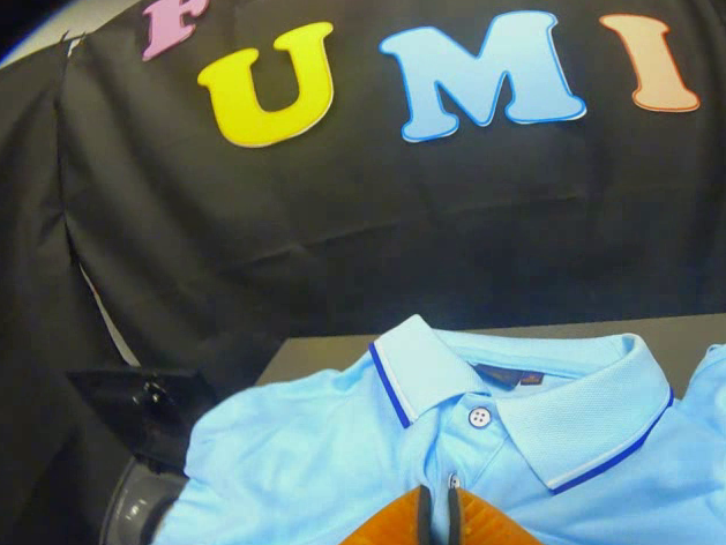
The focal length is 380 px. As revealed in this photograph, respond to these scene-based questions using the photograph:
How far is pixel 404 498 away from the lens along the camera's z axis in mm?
113

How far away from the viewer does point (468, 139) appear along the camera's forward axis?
67.3 cm

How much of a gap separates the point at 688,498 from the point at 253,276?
0.879m

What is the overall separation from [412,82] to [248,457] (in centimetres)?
74.4

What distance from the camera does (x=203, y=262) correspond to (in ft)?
2.807

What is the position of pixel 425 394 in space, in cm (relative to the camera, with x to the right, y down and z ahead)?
(2.9, 6.9, 17.5)

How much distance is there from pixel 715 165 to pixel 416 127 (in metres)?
0.628

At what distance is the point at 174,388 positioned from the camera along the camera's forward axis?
1.111 ft

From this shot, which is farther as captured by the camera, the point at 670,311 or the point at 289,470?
the point at 670,311

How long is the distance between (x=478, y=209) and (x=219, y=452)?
2.202 ft

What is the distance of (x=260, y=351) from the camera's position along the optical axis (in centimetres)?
93.0

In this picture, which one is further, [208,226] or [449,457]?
[208,226]

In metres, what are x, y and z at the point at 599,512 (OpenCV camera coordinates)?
(0.082, 0.098, 0.089)

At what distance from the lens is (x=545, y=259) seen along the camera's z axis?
714 mm

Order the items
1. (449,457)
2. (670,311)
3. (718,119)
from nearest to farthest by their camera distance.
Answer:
1. (449,457)
2. (718,119)
3. (670,311)

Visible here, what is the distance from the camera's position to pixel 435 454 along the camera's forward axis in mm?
142

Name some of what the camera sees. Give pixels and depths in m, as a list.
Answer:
- polo shirt [507,484]: 0.118 m
- dark table [703,334]: 0.174 m

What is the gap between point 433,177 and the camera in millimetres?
723
